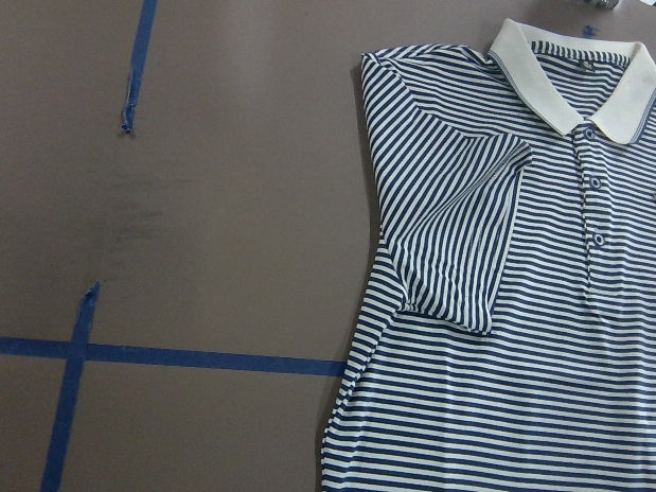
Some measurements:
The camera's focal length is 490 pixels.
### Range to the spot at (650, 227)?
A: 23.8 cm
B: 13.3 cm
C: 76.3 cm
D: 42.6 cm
D

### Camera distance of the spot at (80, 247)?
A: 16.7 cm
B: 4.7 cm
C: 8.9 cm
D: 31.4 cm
D

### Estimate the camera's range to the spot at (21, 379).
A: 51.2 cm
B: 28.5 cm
B

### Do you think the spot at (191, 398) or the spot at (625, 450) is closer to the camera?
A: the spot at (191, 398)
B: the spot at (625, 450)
A

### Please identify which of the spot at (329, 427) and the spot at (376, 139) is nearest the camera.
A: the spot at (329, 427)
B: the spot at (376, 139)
A

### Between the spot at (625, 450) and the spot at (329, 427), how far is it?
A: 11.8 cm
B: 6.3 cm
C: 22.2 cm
C

